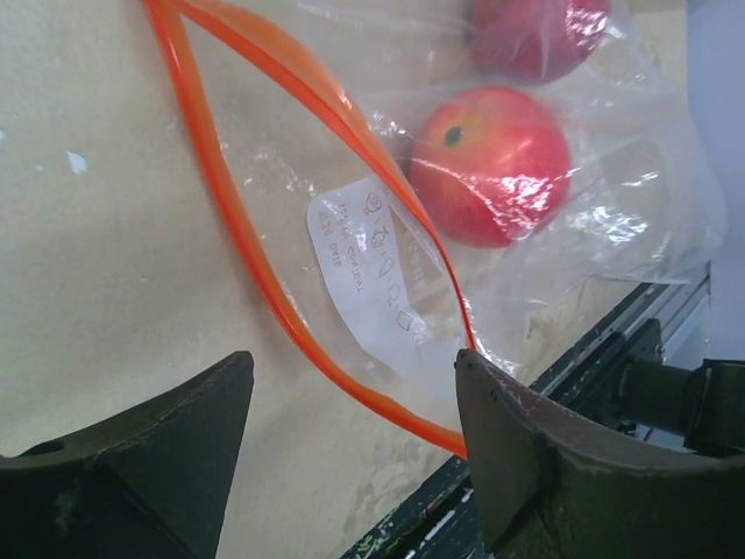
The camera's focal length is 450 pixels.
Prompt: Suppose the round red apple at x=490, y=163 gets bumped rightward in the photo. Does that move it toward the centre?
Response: no

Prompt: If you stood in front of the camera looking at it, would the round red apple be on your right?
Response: no

